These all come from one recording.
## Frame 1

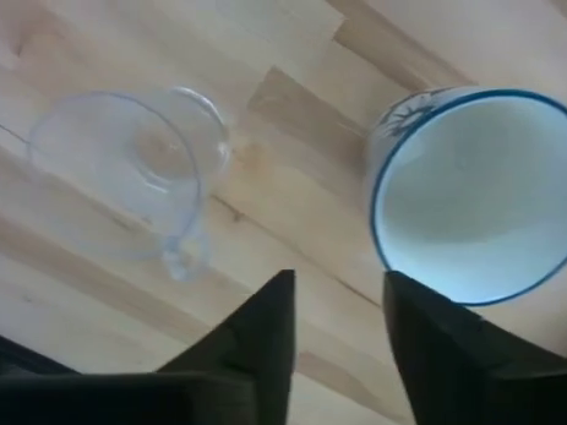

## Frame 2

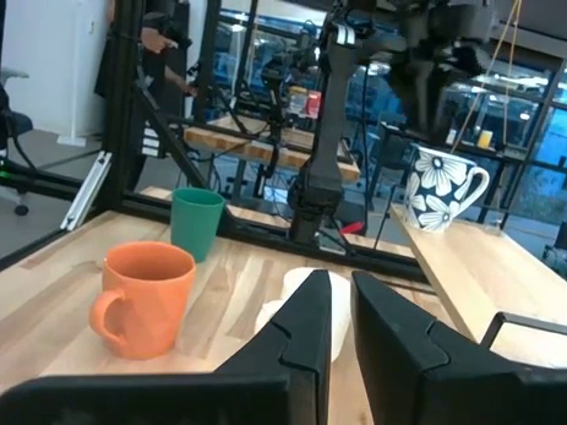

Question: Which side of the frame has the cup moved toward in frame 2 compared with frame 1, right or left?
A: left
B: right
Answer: B: right

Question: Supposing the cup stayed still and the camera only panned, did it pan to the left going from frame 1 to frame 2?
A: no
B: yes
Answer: B: yes

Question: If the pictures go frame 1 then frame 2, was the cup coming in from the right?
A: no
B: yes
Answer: A: no

